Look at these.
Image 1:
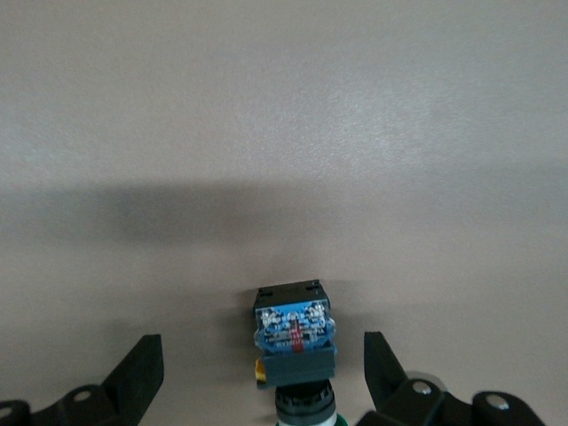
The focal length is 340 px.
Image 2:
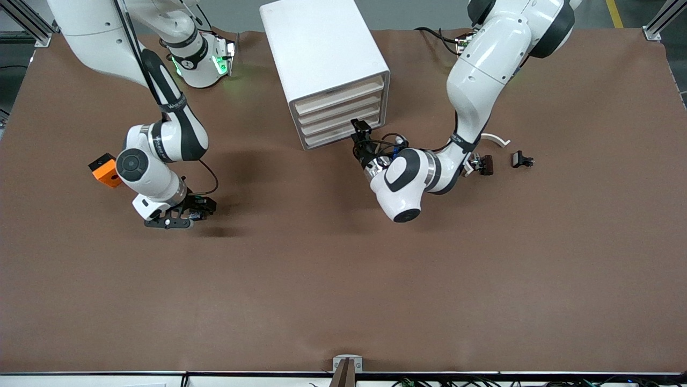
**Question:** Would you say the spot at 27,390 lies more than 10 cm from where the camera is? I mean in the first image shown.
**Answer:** Yes.

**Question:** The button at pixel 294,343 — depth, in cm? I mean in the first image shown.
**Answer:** 14.4 cm, roughly.

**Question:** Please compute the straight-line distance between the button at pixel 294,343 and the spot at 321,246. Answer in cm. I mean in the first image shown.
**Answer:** It comes to 4.8 cm.

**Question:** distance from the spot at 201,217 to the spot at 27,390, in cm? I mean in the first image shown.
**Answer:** 13.0 cm

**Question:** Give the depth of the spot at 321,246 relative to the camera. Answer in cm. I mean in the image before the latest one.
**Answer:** About 17.0 cm from the camera.

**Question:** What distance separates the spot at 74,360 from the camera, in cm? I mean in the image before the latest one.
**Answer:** Around 17.6 cm.

